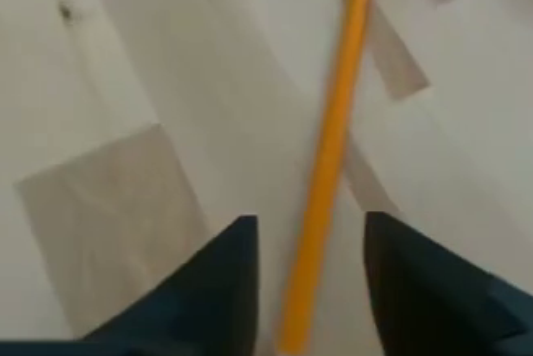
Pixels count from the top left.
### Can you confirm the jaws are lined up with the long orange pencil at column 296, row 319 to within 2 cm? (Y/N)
N.

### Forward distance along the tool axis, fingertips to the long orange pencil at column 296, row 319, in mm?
Roughly 22 mm ahead of the tips.

